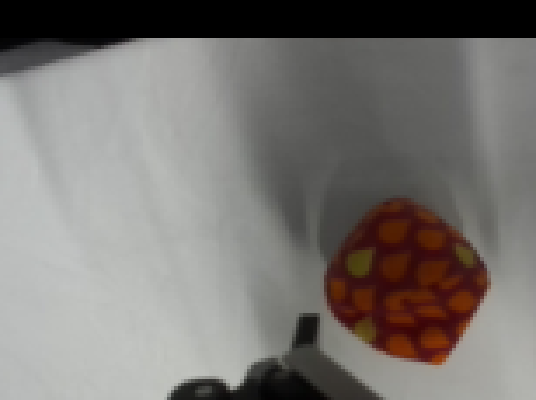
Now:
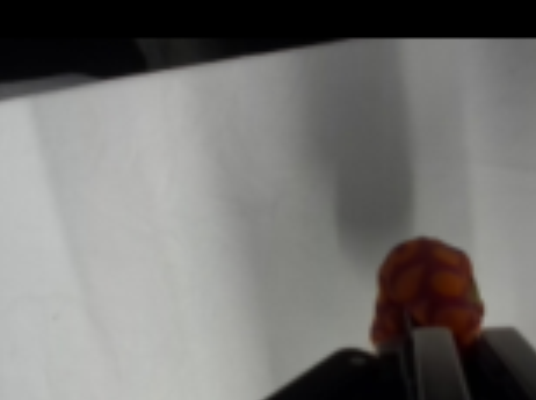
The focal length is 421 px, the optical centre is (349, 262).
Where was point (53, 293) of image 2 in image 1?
out of view
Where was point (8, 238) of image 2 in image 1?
out of view
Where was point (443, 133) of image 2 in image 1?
[436, 122]
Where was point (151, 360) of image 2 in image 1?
out of view
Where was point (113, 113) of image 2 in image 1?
[3, 123]
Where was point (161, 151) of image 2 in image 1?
[72, 168]
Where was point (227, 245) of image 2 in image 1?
[171, 278]
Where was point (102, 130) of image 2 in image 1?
out of view
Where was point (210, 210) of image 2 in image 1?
[144, 238]
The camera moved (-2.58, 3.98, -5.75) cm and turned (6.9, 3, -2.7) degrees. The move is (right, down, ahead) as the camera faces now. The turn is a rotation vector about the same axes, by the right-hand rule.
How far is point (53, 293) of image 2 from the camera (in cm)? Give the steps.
In image 1: out of view, so can't triangulate
Depth by eye ≈ 26.6 cm
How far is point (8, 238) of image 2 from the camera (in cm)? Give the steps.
In image 1: out of view, so can't triangulate
Depth by eye ≈ 25.8 cm
